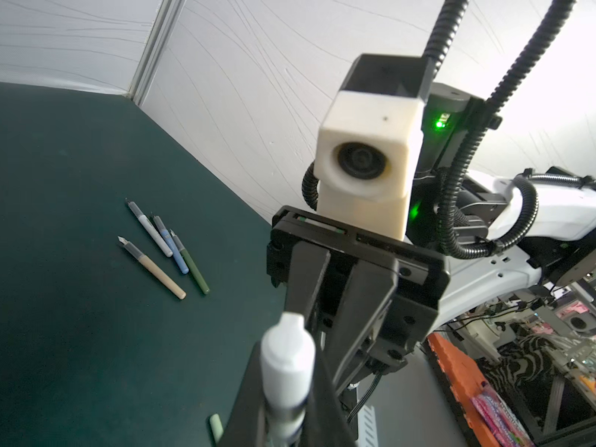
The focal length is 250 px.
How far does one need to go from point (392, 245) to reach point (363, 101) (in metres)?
0.08

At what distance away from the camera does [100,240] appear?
12.82 inches

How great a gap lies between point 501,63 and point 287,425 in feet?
2.40

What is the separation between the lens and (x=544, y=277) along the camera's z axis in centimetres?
37.1

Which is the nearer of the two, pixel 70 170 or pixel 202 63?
pixel 70 170

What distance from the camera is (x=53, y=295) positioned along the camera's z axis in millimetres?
250

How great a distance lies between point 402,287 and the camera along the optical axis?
146 mm

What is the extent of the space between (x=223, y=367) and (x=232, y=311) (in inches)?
3.30

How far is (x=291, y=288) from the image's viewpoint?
12.4cm

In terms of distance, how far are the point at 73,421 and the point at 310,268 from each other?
256 millimetres

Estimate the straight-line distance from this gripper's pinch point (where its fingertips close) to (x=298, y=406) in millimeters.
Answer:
33

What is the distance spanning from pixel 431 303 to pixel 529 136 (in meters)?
0.66

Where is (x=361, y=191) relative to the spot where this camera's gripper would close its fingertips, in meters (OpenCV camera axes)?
(0.034, -0.060, 0.007)

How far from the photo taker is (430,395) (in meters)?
0.64

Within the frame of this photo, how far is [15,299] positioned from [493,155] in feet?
2.78

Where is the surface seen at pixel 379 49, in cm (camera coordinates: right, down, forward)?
(18.0, -36.4, 56.4)

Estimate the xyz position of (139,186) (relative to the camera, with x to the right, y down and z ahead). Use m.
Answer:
(-0.297, -0.065, 0.442)

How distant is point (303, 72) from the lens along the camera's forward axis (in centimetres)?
60.1

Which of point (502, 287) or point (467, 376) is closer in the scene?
point (502, 287)

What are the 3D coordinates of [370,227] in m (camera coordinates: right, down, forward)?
(0.040, 0.002, 0.146)

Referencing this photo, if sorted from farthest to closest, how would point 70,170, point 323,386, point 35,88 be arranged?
1. point 35,88
2. point 70,170
3. point 323,386

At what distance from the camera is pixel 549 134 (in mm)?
581

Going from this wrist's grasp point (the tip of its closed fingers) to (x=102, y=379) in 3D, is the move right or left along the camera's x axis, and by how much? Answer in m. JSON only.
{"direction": "left", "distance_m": 0.185}

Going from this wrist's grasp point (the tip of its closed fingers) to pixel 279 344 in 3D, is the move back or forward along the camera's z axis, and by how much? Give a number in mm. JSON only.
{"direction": "back", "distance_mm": 40}

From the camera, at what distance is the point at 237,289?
17.27 inches

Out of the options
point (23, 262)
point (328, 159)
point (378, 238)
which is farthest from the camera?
point (23, 262)

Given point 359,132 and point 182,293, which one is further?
point 182,293
